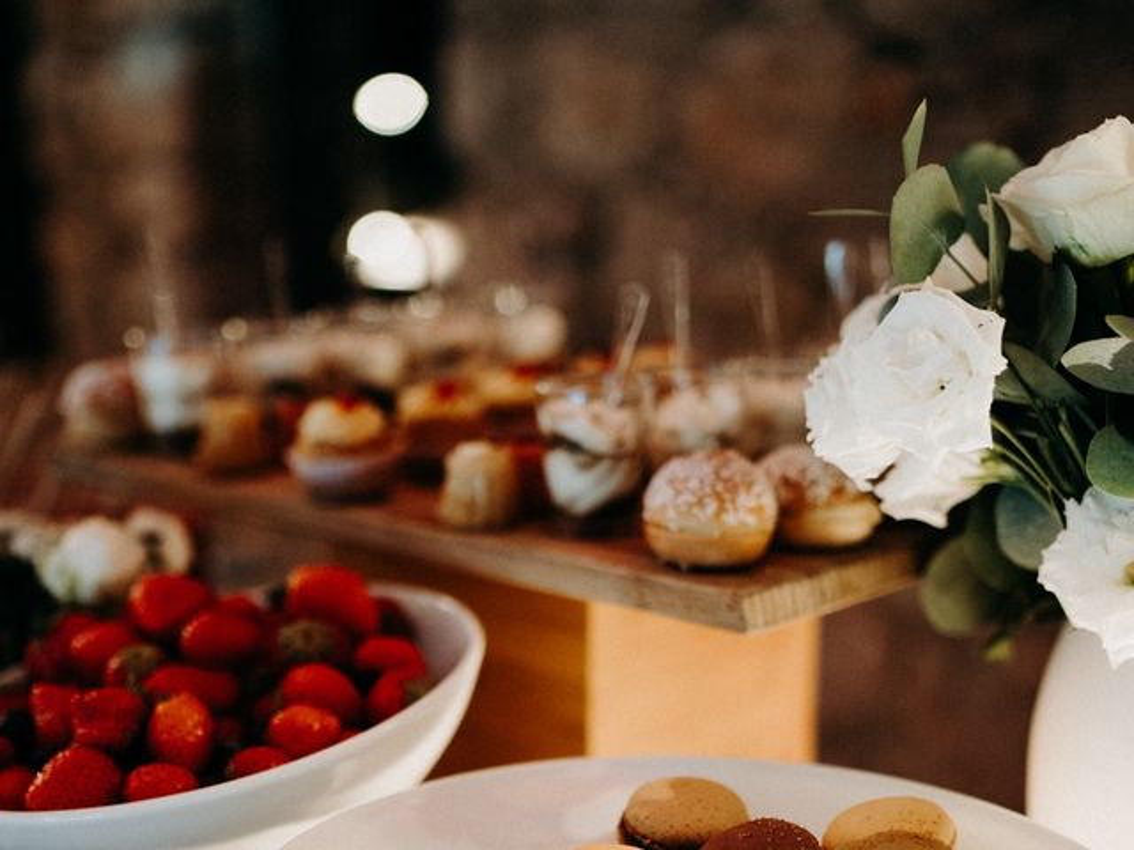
The nearer to the camera, of the mini donut @ column 709, row 510 and the white rose @ column 908, row 386, is the white rose.
The nearer to the camera, of the strawberry @ column 75, row 781 and the cupcake @ column 344, row 448, is the strawberry.
The nearer to the camera, of the surface at column 986, row 335 and the wooden serving board @ column 521, row 549, is the surface at column 986, row 335.
The nearer to the camera, of the surface at column 475, row 333 and the surface at column 874, row 349, is the surface at column 874, row 349.
The camera sees the surface at column 557, row 624 at a depth of 83.5 cm.
The straight-line distance between the mini donut @ column 709, row 510 and the strawberry @ column 75, row 781 is 27.6 cm.
The cupcake @ column 344, row 448 and the white rose @ column 908, row 386 are 38.7 cm apart.
